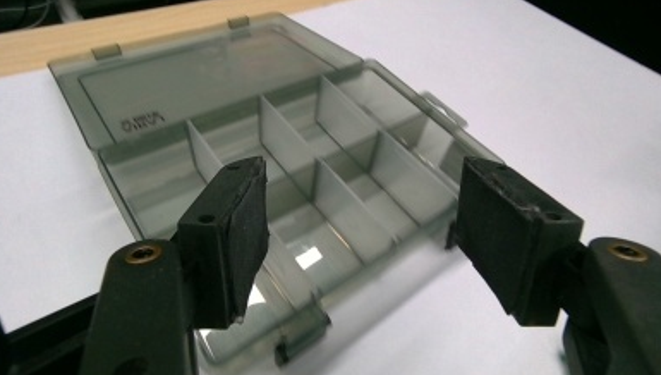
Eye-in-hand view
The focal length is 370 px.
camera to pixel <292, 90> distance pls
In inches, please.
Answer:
It's about 10.1 in away.
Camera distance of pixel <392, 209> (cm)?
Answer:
24.5 cm from the camera.
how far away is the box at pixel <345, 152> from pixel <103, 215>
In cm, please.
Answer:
~14.5 cm
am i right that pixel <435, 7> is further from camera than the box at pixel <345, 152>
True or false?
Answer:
true
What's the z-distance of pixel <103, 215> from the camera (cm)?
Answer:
21.7 cm.
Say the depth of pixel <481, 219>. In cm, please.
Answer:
I'd say 9.0 cm.
